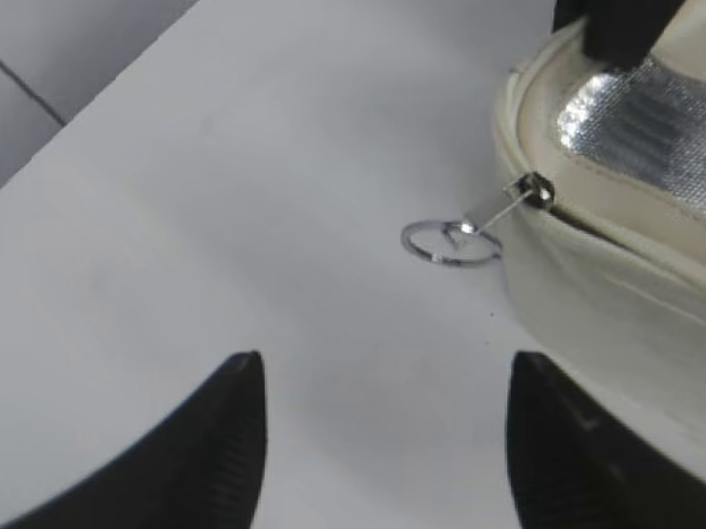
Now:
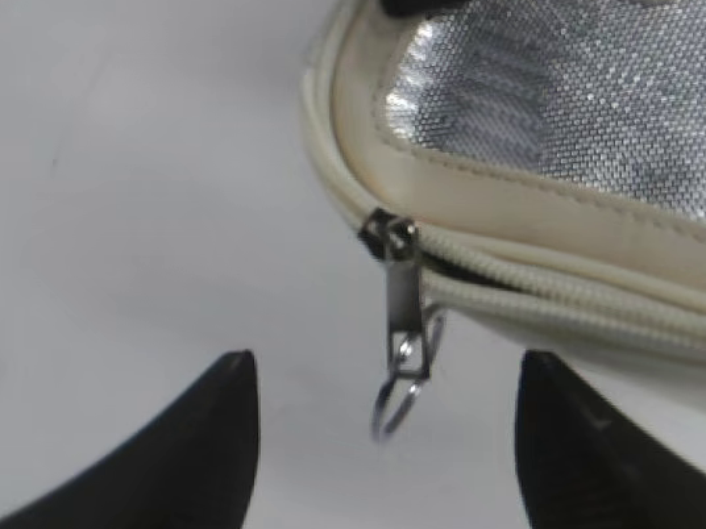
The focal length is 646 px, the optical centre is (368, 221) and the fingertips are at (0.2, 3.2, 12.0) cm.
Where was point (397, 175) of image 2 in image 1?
[549, 163]
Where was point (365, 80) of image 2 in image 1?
[550, 95]
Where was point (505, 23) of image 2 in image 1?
[656, 91]
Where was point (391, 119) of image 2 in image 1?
[559, 126]
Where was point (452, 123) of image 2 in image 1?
[600, 143]
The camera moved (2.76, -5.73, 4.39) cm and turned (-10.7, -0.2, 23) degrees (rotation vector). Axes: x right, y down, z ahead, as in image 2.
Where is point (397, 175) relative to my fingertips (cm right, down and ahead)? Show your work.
In image 1: (549, 163)
Lens distortion: small
Without the rotation = (549, 163) rotated by (10.7, 0.2, -23) degrees = (496, -30)
Parallax in y = -30 - 175 = -205 px
Pixels from centre = -30 - 221 = -251 px
Depth = (focal length * move down - pixels from centre * move ahead) / parallax = (646 * (-5.73) - (-251) * 4.39) / (-205) = (-3701.58 - (-1101.89)) / (-205) = -2599.69 / (-205) = 12.7 cm
Right of the camera = (x - centre x) * depth / focal length = (397 - 368) * 12.7 / 646 = 0.6 cm
Down from the camera = (y - centre y) * depth / focal length = (175 - 221) * 12.7 / 646 = -0.9 cm
Offset = (right, down, depth) - fingertips = (0.6, -0.9, 12.7) - (0.2, 3.2, 12.0) = (0.4, -4.1, 0.7) cm
Between the fingers? no
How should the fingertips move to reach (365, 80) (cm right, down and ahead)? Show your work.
In image 1: (550, 95)
Lens distortion: small
Without the rotation = (550, 95) rotated by (10.7, 0.2, -23) degrees = (472, -101)
Parallax in y = -101 - 80 = -181 px
Pixels from centre = -101 - 221 = -322 px
Depth = (focal length * move down - pixels from centre * move ahead) / parallax = (646 * (-5.73) - (-322) * 4.39) / (-181) = (-3701.58 - (-1413.58)) / (-181) = -2288 / (-181) = 12.6 cm
Right of the camera = (x - centre x) * depth / focal length = (365 - 368) * 12.6 / 646 = -0.1 cm
Down from the camera = (y - centre y) * depth / focal length = (80 - 221) * 12.6 / 646 = -2.8 cm
Offset = (right, down, depth) - fingertips = (-0.1, -2.8, 12.6) - (0.2, 3.2, 12.0) = (-0.3, -6.0, 0.6) cm
Between the fingers? no
